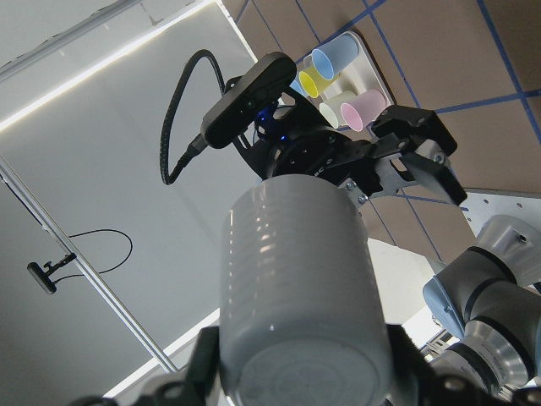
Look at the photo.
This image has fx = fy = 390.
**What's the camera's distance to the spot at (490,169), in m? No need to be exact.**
0.8

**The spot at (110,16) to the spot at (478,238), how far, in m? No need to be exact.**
1.3

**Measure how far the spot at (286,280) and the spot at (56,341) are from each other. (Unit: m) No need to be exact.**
2.5

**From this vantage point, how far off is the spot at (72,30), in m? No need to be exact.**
1.3

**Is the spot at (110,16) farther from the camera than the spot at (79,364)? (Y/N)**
N

